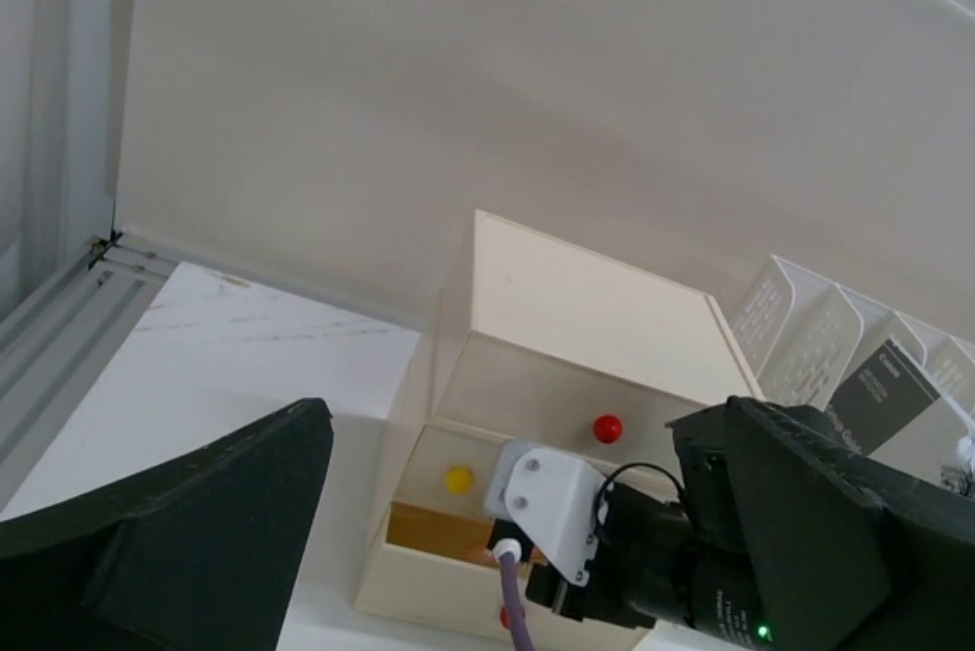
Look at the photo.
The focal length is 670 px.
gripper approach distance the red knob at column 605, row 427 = 14.9 cm.
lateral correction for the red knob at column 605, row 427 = Right.
